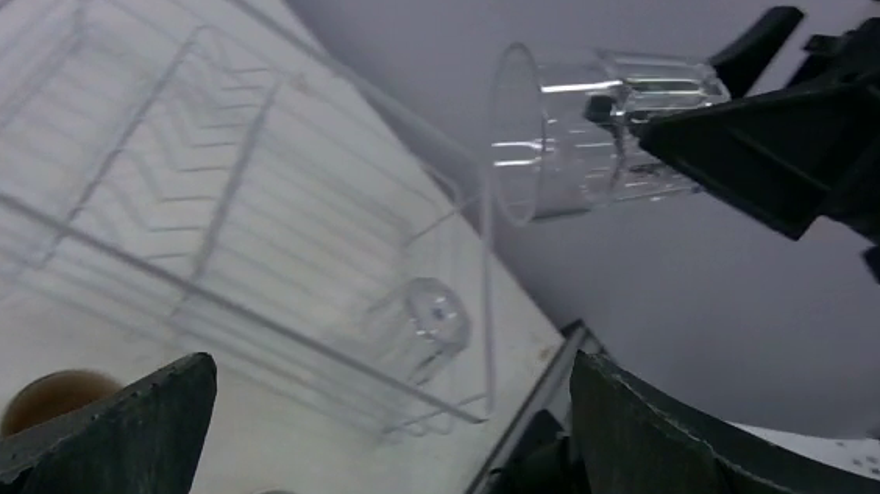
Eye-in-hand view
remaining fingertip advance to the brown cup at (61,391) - 9 centimetres
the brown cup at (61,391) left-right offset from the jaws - left: 18 centimetres
